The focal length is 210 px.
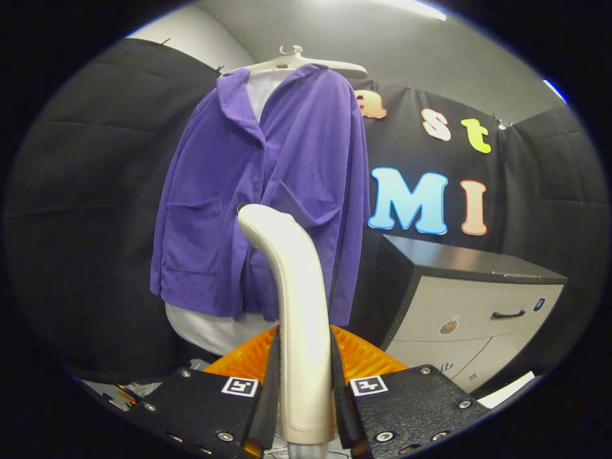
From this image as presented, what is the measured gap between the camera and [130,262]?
63.4 centimetres

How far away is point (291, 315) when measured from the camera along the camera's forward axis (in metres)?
0.12

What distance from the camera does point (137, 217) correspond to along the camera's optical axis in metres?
0.66

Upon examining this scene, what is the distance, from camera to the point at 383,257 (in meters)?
0.44

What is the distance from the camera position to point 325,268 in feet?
1.00

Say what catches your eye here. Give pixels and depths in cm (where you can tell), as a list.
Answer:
- white shirt (211, 330): 32.6 cm
- white hanger (298, 62)
- cabinet (463, 299): 24.2 cm
- purple button-front jacket (265, 197): 28.8 cm
- garment steamer (298, 306): 11.8 cm

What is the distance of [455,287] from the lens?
0.24m

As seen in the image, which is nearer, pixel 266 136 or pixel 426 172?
pixel 266 136

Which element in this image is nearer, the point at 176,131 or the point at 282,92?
the point at 282,92

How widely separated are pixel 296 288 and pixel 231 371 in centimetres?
7.0

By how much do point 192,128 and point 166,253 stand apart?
0.982 ft

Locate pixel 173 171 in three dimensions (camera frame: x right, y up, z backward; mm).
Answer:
(-275, 141, -356)

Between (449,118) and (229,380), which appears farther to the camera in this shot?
(449,118)

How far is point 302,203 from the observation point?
302 mm

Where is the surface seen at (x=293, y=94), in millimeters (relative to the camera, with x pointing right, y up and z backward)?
(-22, 287, -307)

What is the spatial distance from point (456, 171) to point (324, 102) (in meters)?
0.80

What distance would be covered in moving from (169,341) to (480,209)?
1.74 metres

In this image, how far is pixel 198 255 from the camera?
0.33 m
